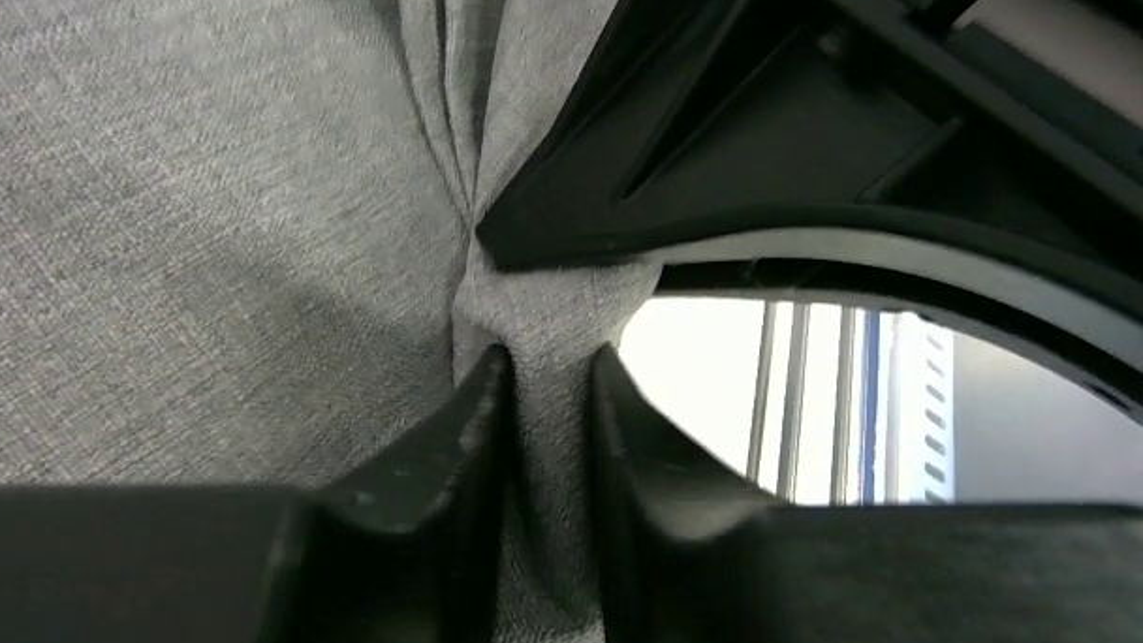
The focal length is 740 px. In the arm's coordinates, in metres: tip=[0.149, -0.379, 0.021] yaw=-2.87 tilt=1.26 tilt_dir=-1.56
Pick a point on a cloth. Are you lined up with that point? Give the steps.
Cloth: at (254, 49)
Where the gripper would land, going straight down: (543, 360)
Gap right in the image ≈ -0.058 m
Gap up in the image ≈ 0.056 m
Image right, in the arm's axes = (cos(yaw), sin(yaw)) = (cos(-2.87), sin(-2.87)) = (-0.963, -0.268)
Image up, in the arm's axes = (-sin(yaw), cos(yaw)) = (0.268, -0.963)
Move = gap right · image right + gap up · image up = -0.058 · (-0.963, -0.268) + 0.056 · (0.268, -0.963) = (0.071, -0.038) m
Goal = tip + move = (0.149, -0.379) + (0.071, -0.038) = (0.220, -0.417) m
Distance to move = √(0.071² + (-0.038)²) = 0.081 m
Lined up (within 0.02 m)? 0.081 ≥ 0.02, so no
